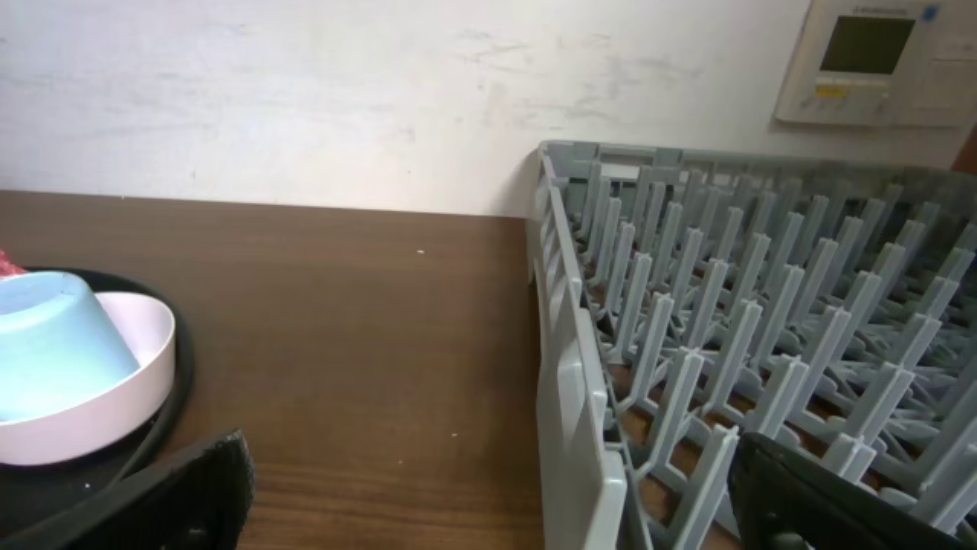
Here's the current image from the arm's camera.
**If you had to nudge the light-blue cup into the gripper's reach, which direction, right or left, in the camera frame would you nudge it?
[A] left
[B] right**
[B]

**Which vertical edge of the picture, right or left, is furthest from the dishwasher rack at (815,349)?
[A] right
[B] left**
[B]

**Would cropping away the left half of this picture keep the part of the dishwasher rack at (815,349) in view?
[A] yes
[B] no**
[A]

